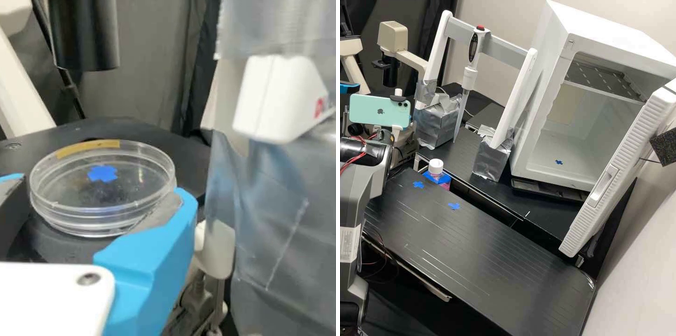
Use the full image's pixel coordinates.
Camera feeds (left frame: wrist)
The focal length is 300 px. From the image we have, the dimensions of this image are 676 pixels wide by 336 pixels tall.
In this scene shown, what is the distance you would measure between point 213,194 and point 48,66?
0.776m

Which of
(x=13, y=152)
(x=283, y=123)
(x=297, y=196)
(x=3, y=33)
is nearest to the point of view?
(x=283, y=123)

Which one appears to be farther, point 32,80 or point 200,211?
point 32,80

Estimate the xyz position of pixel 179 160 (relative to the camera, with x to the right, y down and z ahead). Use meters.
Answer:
(0.009, -0.006, 0.262)

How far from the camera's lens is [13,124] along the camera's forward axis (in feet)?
1.038

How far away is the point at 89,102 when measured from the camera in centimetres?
90.5

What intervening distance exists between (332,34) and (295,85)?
17 millimetres

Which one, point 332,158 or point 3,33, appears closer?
point 332,158

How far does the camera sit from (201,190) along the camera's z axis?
0.725 ft

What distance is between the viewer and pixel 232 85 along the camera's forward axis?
124 mm

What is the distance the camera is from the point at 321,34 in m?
0.082

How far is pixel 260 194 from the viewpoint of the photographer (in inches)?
4.73

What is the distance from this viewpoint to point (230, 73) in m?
0.123

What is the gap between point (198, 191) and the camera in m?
0.220

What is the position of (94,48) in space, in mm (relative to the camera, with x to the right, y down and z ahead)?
(-47, -78, 204)

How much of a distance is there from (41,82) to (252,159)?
81.2 centimetres
